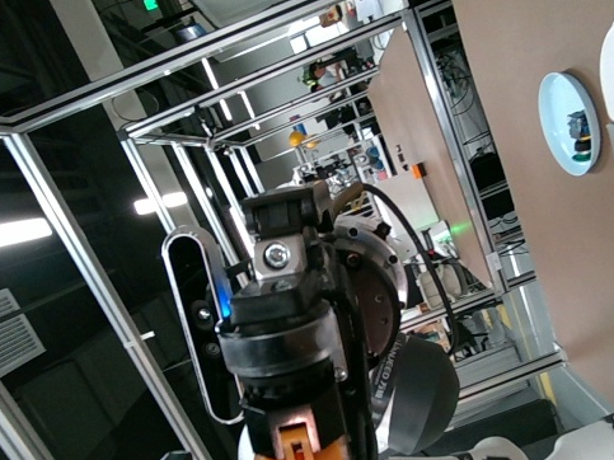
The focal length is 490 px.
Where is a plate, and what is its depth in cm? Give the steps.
Location: (568, 117)
Opposite edges: (554, 73), (585, 173)
Apparent size = sqrt((585 - 554)**2 + (173 - 73)**2) = 105 px
Real size ~ 17.7 cm
Distance from the camera = focal length * real size / apparent size = 490 * 17.7 / 105 = 82.6 cm
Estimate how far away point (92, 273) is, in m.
1.378
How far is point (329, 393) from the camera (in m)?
0.235
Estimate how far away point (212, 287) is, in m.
0.299
